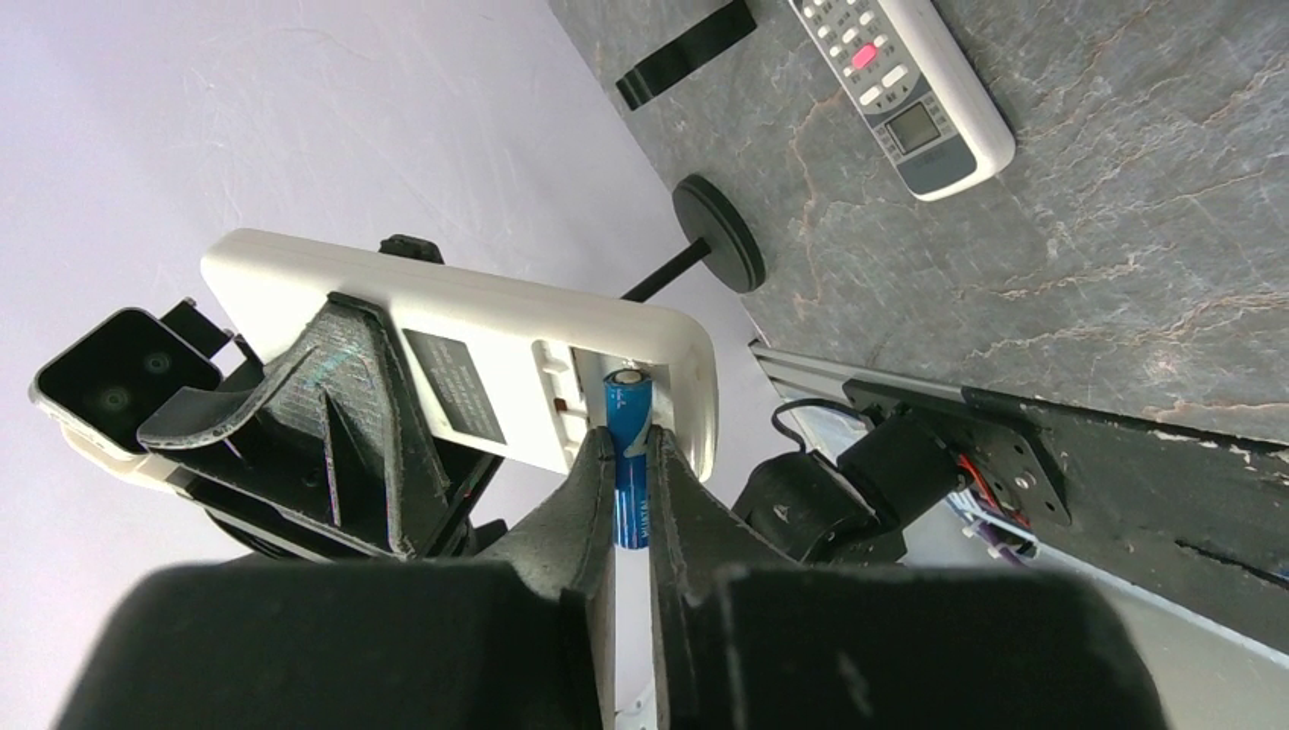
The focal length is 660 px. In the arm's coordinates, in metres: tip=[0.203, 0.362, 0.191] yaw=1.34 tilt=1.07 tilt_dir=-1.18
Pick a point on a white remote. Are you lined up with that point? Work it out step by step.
White remote: at (893, 53)
Spot straight below the gripper: (1225, 35)
Offset right in the picture ≈ -0.067 m
Offset up in the picture ≈ -0.073 m
Picture right, in the arm's axes = (cos(yaw), sin(yaw)) = (cos(1.34), sin(1.34)) = (0.229, 0.973)
Picture up, in the arm's axes = (-sin(yaw), cos(yaw)) = (-0.973, 0.229)
Move = offset right * picture right + offset up * picture up = -0.067 * (0.229, 0.973) + (-0.073) * (-0.973, 0.229) = (0.056, -0.082) m
Goal = tip + move = (0.203, 0.362) + (0.056, -0.082) = (0.259, 0.280) m
Distance to move = sqrt(0.056^2 + (-0.082)^2) = 0.099 m
Lined up (within 0.02 m)? 0.099 >= 0.02, so no
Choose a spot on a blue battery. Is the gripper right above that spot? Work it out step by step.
Blue battery: at (628, 384)
Spot straight below the gripper: (1225, 35)
Offset right in the picture ≈ -0.009 m
Offset up in the picture ≈ 0.021 m, ignoring height (the point only appears below the landing spot because of the viewpoint)
Picture right, in the arm's axes = (cos(yaw), sin(yaw)) = (cos(1.34), sin(1.34)) = (0.229, 0.973)
Picture up, in the arm's axes = (-sin(yaw), cos(yaw)) = (-0.973, 0.229)
Move = offset right * picture right + offset up * picture up = -0.009 * (0.229, 0.973) + 0.021 * (-0.973, 0.229) = (-0.022, -0.004) m
Goal = tip + move = (0.203, 0.362) + (-0.022, -0.004) = (0.181, 0.358) m
Distance to move = sqrt((-0.022)^2 + (-0.004)^2) = 0.022 m
Lined up (within 0.02 m)? 0.022 >= 0.02, so no
